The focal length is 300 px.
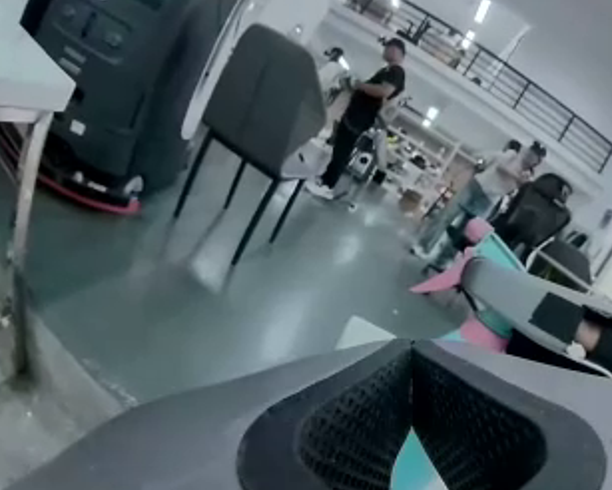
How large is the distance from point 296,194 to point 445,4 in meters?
6.003

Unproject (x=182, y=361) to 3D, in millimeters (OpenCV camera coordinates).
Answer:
(-318, 293, 776)

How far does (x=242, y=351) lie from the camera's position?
906 mm

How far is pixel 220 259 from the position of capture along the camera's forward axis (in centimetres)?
122.0

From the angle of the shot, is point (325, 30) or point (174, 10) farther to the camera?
point (325, 30)

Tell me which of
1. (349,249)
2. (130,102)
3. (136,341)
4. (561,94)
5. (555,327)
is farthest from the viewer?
(561,94)

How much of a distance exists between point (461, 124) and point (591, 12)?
330.8cm

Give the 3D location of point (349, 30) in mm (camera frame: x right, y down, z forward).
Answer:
(606, -4018, 4809)

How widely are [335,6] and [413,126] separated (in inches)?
110.67

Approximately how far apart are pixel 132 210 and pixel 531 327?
1.197m

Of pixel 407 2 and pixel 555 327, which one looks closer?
pixel 555 327

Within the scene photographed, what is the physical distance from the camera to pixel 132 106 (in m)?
0.892

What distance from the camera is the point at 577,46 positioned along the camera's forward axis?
10.583 ft

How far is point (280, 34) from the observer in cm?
82.2

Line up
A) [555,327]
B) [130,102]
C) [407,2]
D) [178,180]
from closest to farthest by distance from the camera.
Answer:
1. [555,327]
2. [130,102]
3. [178,180]
4. [407,2]

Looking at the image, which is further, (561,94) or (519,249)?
(561,94)

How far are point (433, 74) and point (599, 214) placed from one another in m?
4.063

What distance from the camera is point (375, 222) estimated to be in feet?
9.853

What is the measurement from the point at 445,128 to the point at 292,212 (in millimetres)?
4353

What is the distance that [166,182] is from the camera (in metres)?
1.345

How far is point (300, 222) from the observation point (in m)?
2.000

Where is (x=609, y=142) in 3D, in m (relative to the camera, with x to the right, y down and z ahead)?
(5.261, -1.697, 3.339)

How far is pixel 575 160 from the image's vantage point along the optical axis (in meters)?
3.683
